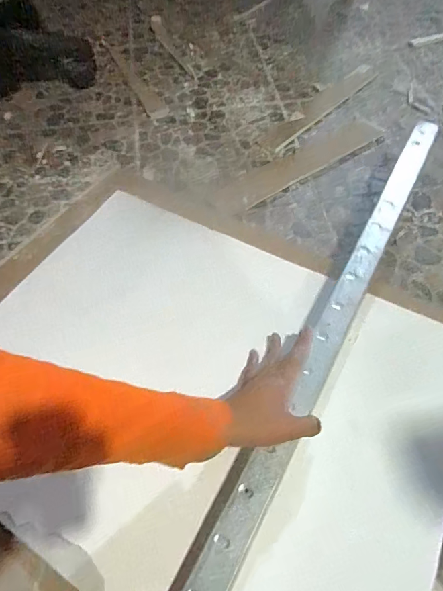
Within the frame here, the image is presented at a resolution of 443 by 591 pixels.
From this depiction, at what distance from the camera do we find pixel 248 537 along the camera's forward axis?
39.5 cm

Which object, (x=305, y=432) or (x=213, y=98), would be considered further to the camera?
(x=213, y=98)

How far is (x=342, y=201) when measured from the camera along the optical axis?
73.5 cm

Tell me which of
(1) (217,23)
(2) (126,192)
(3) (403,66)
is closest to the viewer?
(2) (126,192)

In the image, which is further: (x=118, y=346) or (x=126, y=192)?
(x=126, y=192)

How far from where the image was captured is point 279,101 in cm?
90.4

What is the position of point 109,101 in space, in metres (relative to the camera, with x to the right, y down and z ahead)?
(-0.260, -0.449, 0.937)

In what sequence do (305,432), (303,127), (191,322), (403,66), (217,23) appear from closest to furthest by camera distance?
(305,432) → (191,322) → (303,127) → (403,66) → (217,23)

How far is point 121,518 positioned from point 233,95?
0.859 meters

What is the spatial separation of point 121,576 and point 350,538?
242 millimetres

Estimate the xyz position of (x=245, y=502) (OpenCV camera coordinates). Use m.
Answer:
(0.025, 0.209, 0.410)

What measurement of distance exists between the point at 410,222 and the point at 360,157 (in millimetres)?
185

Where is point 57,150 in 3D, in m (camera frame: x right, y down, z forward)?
(-0.343, -0.302, 0.848)

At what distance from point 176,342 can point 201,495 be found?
26.8cm

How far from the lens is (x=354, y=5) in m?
1.109

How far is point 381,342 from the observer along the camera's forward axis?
0.550 m

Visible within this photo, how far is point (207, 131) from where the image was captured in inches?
33.52

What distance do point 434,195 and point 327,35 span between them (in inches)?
22.98

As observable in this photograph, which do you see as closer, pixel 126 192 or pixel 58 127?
pixel 126 192

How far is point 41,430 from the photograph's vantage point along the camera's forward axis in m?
0.299

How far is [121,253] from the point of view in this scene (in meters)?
0.683

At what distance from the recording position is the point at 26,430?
292 millimetres

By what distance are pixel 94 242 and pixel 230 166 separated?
305 millimetres
